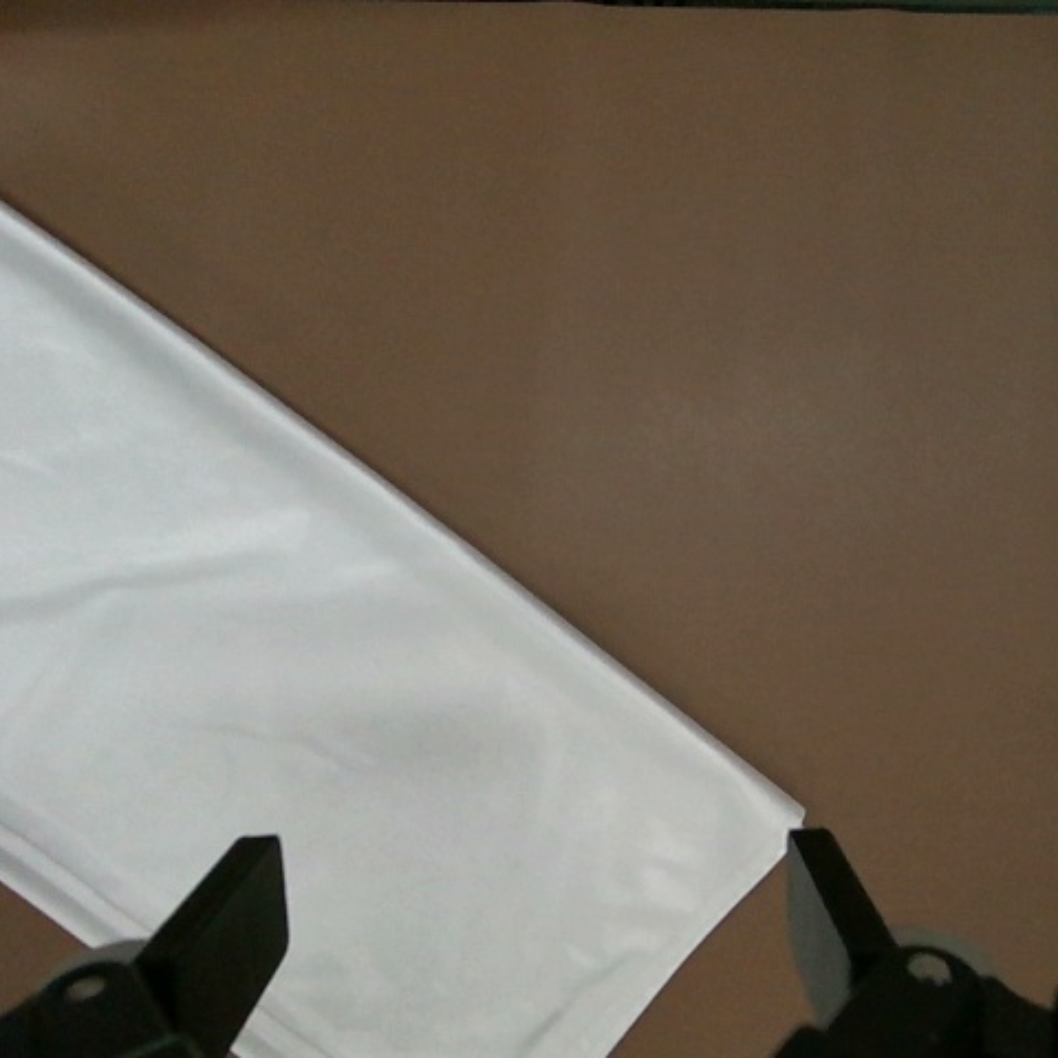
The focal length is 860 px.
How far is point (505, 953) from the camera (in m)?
0.565
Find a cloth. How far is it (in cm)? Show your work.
Pixel: (538, 904)
Opposite edges: (25, 899), (353, 461)
Apparent span = √((353 − 25)² + (899 − 461)²) = 547 px
Physical span ≈ 36.5 cm
Distance from the camera = focal length × physical span / apparent span = 860 × 36.5 / 547 = 57.4 cm
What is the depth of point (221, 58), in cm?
55.5
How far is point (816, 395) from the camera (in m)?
0.559
